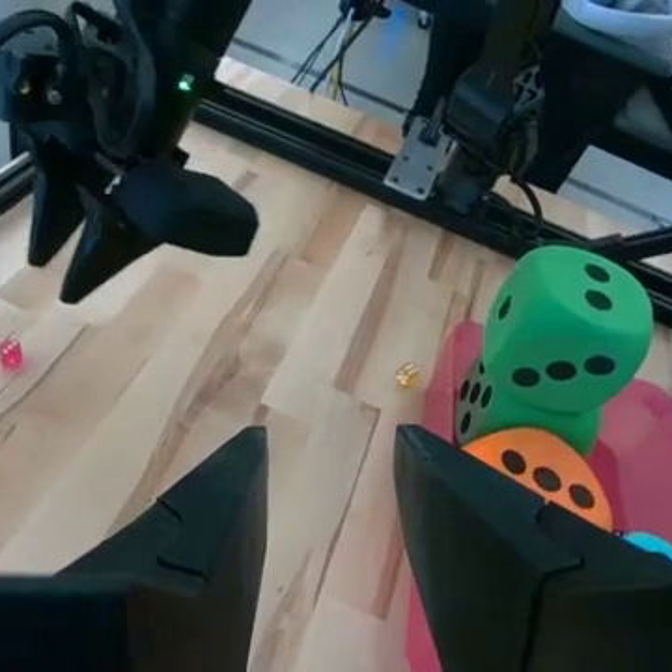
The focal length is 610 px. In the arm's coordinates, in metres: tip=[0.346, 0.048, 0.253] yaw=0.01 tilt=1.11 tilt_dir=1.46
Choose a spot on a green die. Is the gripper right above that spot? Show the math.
Green die: at (568, 325)
Where the gripper would land: below the image
Gap right in the image ~ 0.183 m
Gap up in the image ~ 0.178 m
Image right, in the arm's axes = (cos(yaw), sin(yaw)) = (cos(0.01), sin(0.01)) = (1.000, 0.010)
Image up, in the arm's axes = (-sin(yaw), cos(yaw)) = (-0.010, 1.000)
Move = gap right * image right + gap up * image up = 0.183 * (1.000, 0.010) + 0.178 * (-0.010, 1.000) = (0.181, 0.180) m
New position = tip + move = (0.346, 0.048) + (0.181, 0.180) = (0.527, 0.228) m
Length of the move = sqrt(0.181**2 + 0.180**2) = 0.255 m
Lined up (within 0.02 m)? 0.255 >= 0.02, so no
